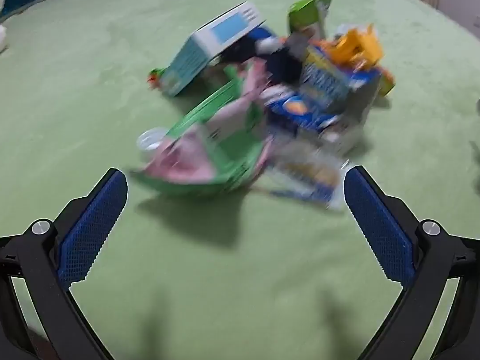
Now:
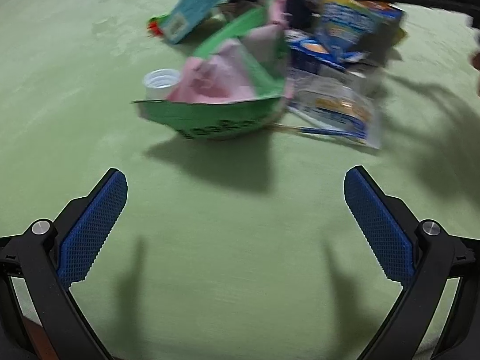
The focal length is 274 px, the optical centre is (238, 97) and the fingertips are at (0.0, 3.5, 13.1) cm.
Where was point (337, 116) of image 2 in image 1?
[305, 180]
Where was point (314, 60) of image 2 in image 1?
[291, 122]
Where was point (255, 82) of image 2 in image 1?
[213, 163]
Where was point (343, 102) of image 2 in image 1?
[312, 166]
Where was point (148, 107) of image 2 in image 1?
[132, 175]
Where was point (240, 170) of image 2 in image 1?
[212, 228]
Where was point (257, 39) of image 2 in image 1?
[225, 116]
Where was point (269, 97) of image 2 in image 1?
[226, 178]
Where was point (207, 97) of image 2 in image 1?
[175, 175]
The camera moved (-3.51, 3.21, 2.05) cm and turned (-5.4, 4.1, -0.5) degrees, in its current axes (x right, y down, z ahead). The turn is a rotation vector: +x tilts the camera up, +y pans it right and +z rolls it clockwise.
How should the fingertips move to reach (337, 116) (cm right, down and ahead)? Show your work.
Same point in image 1: (305, 180)
Lens distortion: small
Without the rotation = (305, 180) rotated by (5.4, -4.1, 0.5) degrees = (283, 152)
Disparity in x = 283 − 337 = -54 px
Pixels from centre = 283 − 238 = 45 px
Depth = (focal length × move right − pixels from centre × move ahead) / disparity = (274 × (-3.51) − 45 × 2.05) / (-54) = (-961.74 − 92.25) / (-54) = -1053.99 / (-54) = 19.5 cm
Right of the camera ≈ 7.4 cm
Down from the camera ≈ 1.4 cm
Offset = (right, down, depth) − fingertips = (7.4, 1.4, 19.5) − (0.0, 3.5, 13.1) = (7.4, -2.1, 6.4) cm
Between the fingers? no
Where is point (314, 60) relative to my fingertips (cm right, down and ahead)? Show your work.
Same point in image 1: (291, 122)
Lens distortion: small
Without the rotation = (291, 122) rotated by (5.4, -4.1, 0.5) degrees = (271, 96)
Disparity in x = 271 − 314 = -43 px
Pixels from centre = 271 − 238 = 33 px
Depth = (focal length × move right − pixels from centre × move ahead) / disparity = (274 × (-3.51) − 33 × 2.05) / (-43) = (-961.74 − 67.65) / (-43) = -1029.39 / (-43) = 23.9 cm
Right of the camera ≈ 6.8 cm
Down from the camera ≈ -3.3 cm
Offset = (right, down, depth) − fingertips = (6.8, -3.3, 23.9) − (0.0, 3.5, 13.1) = (6.8, -6.8, 10.8) cm
Between the fingers? no
